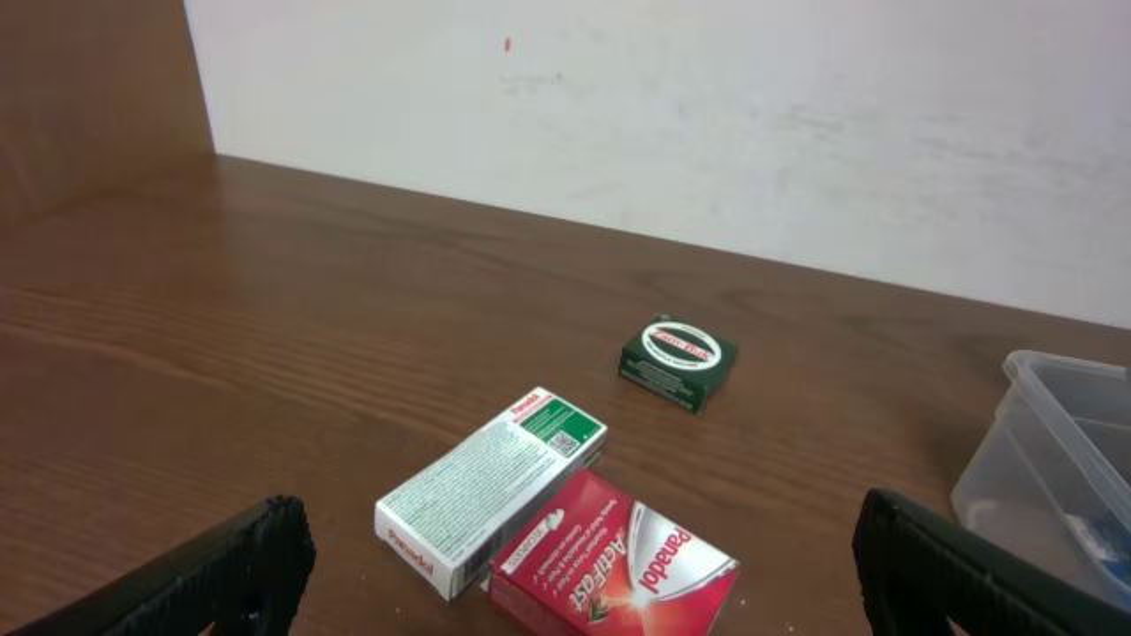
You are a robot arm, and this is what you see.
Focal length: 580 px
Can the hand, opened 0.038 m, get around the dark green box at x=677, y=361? No.
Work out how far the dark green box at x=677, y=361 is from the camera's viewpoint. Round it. 15 in.
